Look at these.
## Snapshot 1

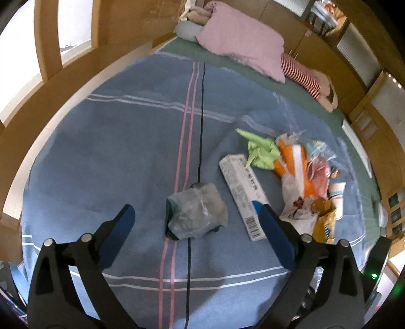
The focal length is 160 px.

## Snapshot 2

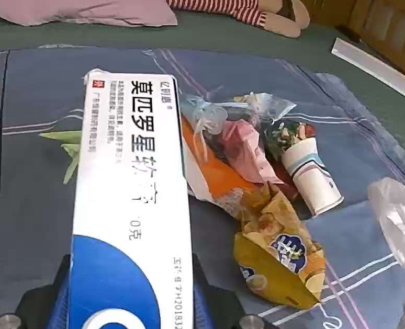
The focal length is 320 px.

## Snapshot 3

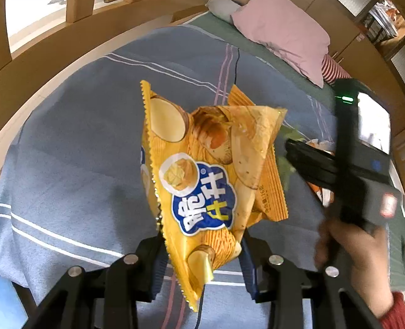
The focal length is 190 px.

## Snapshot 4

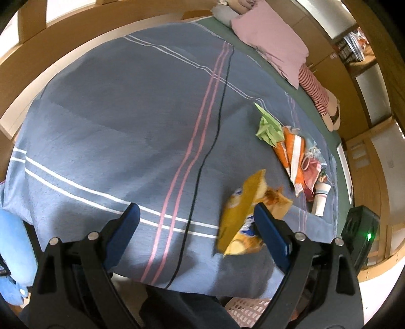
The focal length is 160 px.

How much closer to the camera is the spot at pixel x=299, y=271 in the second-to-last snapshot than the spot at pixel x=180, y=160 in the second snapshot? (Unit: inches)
2.3
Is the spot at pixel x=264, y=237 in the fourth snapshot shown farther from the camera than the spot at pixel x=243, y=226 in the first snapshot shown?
no
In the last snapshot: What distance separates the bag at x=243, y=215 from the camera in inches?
6.6
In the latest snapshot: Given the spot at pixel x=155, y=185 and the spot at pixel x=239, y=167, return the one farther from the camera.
spot at pixel x=239, y=167
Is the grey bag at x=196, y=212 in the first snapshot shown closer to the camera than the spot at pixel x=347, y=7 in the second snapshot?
yes
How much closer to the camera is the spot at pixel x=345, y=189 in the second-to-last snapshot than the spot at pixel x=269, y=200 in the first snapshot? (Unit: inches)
5.7
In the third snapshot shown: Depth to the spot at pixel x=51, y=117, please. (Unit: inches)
7.6
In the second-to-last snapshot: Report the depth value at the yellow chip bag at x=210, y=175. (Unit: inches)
3.4
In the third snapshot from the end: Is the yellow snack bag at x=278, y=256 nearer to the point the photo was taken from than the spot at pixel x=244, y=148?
yes
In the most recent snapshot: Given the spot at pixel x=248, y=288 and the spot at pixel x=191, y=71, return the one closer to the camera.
spot at pixel x=248, y=288
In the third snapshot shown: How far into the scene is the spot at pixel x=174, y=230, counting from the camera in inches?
3.1
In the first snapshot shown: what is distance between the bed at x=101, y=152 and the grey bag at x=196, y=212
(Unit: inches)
6.6
